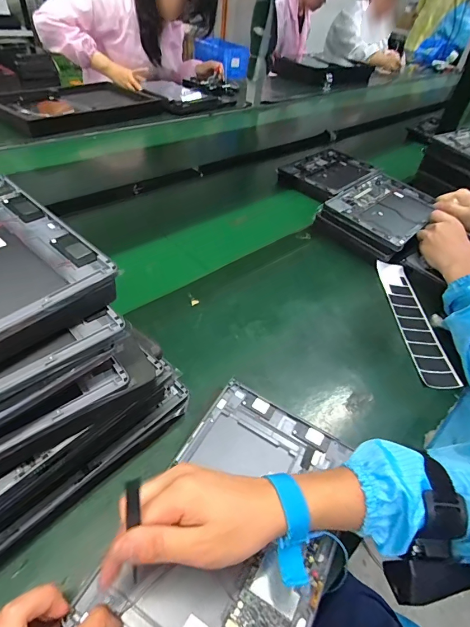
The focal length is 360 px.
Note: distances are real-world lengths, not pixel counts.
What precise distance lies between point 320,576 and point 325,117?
7.496ft

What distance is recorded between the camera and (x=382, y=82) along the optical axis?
189.7 cm

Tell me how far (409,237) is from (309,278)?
8.21 inches

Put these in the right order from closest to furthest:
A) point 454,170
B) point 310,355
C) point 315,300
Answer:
point 310,355, point 315,300, point 454,170

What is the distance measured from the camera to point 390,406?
0.47m

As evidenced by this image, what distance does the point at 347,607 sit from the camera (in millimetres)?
445

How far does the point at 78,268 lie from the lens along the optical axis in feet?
0.91

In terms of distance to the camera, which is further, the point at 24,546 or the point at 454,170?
the point at 454,170

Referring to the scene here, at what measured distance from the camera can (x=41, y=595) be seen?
251mm

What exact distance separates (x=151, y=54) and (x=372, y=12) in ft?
4.72

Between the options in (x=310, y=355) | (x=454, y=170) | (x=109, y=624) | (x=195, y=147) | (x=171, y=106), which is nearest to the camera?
(x=109, y=624)

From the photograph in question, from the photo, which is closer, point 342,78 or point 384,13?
point 342,78

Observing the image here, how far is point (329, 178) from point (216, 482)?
30.74 inches

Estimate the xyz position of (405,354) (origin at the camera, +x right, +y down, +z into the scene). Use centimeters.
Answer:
(25.1, 6.1, 53.0)

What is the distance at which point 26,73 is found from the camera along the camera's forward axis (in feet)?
6.82

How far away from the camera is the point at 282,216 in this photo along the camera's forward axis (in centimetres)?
73.1

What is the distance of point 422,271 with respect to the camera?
0.63 metres

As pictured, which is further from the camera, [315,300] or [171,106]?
[171,106]

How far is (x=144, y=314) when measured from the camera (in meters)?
0.53

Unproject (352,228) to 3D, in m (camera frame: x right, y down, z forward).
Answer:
(0.216, -0.157, 0.663)

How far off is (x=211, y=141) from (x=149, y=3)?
1.435ft

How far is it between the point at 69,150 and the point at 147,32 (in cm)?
58.2

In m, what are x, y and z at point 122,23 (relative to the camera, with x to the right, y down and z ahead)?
(-0.349, -0.896, 1.114)
